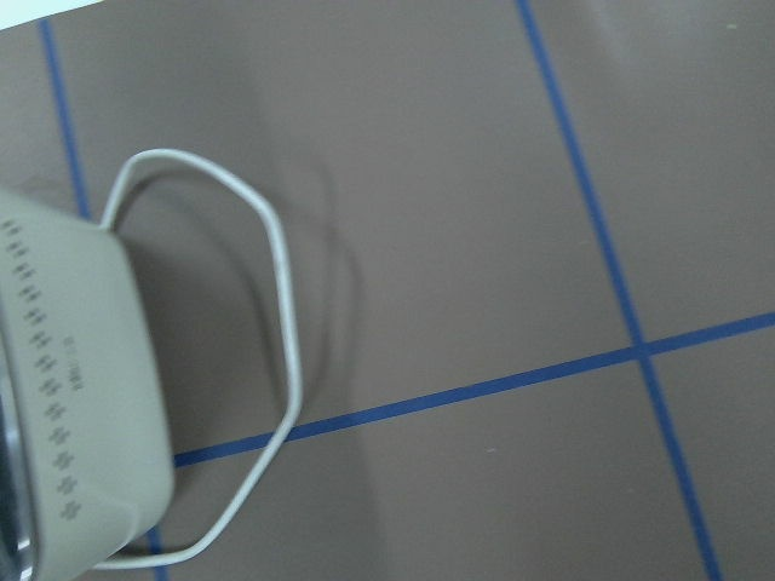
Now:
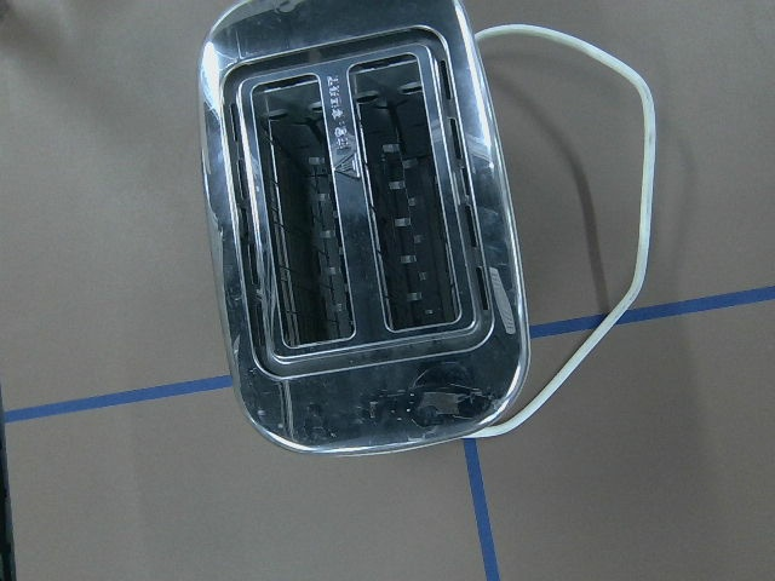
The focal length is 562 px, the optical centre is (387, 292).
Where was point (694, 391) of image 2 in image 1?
[372, 503]
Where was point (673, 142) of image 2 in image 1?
[342, 248]
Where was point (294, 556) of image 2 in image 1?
out of view
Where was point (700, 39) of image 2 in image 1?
[363, 141]
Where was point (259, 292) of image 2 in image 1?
out of view
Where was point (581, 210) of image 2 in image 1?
[256, 324]
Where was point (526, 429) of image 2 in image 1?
[211, 557]
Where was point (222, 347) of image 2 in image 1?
out of view
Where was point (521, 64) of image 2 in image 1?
[192, 177]
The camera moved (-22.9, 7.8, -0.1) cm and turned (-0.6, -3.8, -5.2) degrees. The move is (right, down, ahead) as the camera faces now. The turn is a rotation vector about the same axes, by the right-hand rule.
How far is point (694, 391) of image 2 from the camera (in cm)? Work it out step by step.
Match in image 1: (372, 503)
Lens distortion: small
Corrected for the turn = (372, 503) rotated by (0.6, 3.8, 5.2) degrees = (391, 496)
Shift in x = 391 - 694 = -303 px
Pixels from centre = 391 - 387 = 4 px
Depth = (focal length · move right - pixels from centre · move ahead) / shift = (562 · (-22.9) - 4 · (-0.1)) / (-303) = (-12869.8 - (-0.4)) / (-303) = -12869.4 / (-303) = 42.5 cm
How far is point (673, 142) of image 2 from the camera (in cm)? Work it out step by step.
Match in image 1: (342, 248)
Lens distortion: small
Corrected for the turn = (342, 248) rotated by (0.6, 3.8, 5.2) degrees = (384, 240)
Shift in x = 384 - 673 = -289 px
Pixels from centre = 384 - 387 = -3 px
Depth = (focal length · move right - pixels from centre · move ahead) / shift = (562 · (-22.9) - (-3) · (-0.1)) / (-289) = (-12869.8 - 0.3) / (-289) = -12870.1 / (-289) = 44.5 cm
